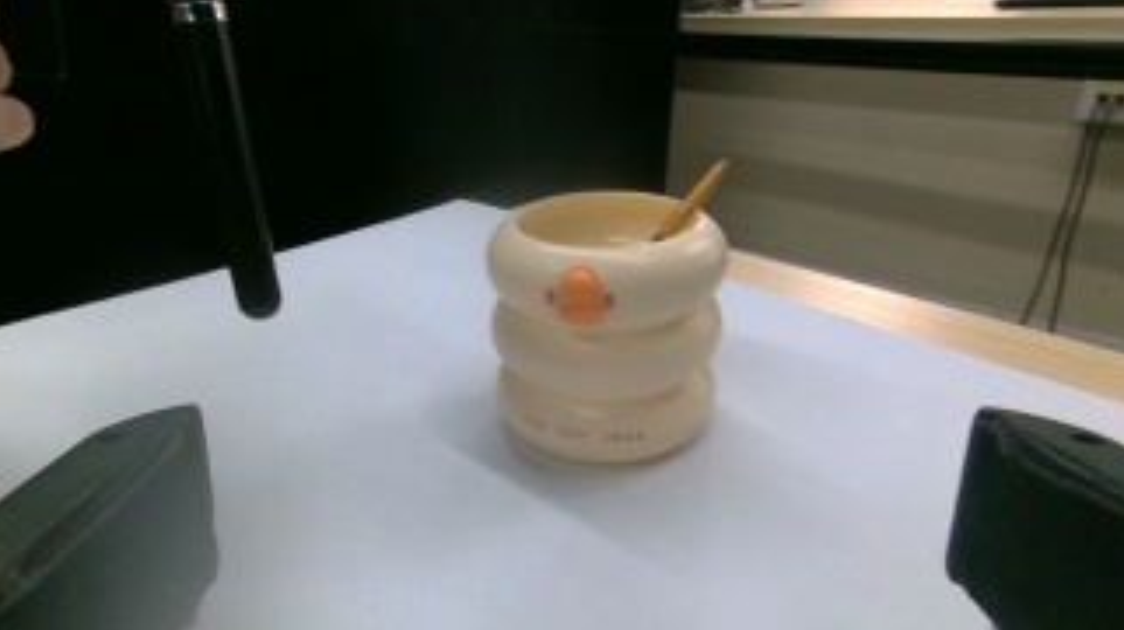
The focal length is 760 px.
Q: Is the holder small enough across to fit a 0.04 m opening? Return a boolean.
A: false
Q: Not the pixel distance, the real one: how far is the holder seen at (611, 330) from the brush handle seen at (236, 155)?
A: about 0.155 m
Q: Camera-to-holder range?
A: about 0.296 m
